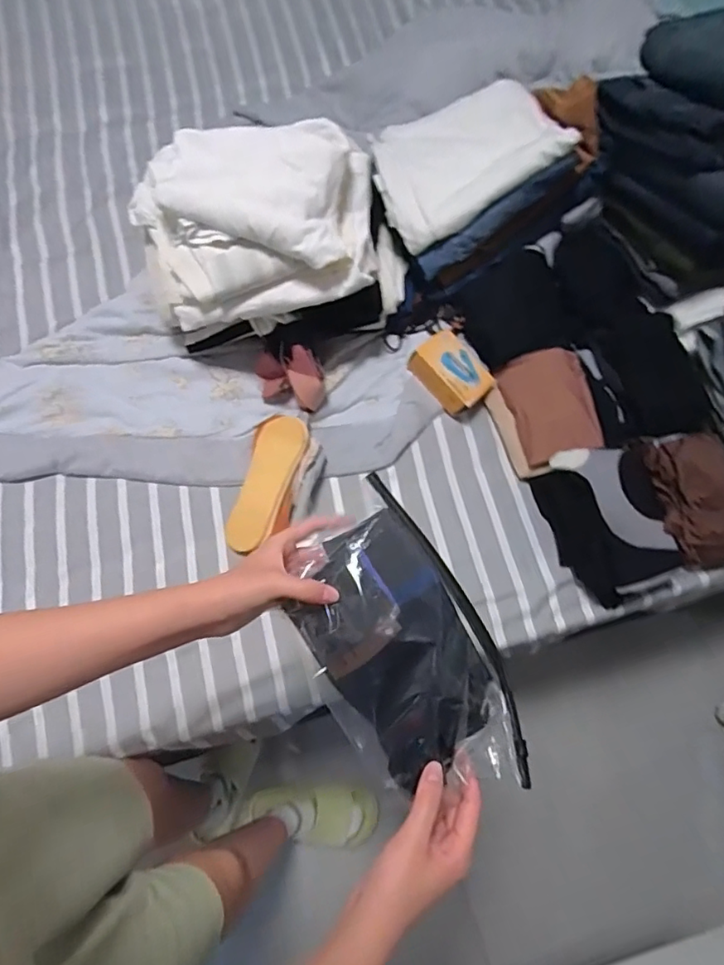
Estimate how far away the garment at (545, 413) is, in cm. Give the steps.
Endpoints: (525, 355), (565, 451)
True span ≈ 15.4 cm
Span in the image = √((565 − 525)² + (451 − 355)²) = 104 px
Focal length ≈ 550 px
Distance from the camera = focal length × true span ÷ span in the image = 550 × 15.4 ÷ 104 = 81.4 cm
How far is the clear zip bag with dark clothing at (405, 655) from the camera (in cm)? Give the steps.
Endpoints: (369, 515), (525, 789)
True span ≈ 24.7 cm
Span in the image = √((525 − 369)² + (789 − 515)²) = 315 px
Distance from the camera = focal length × true span ÷ span in the image = 550 × 24.7 ÷ 315 = 43.1 cm
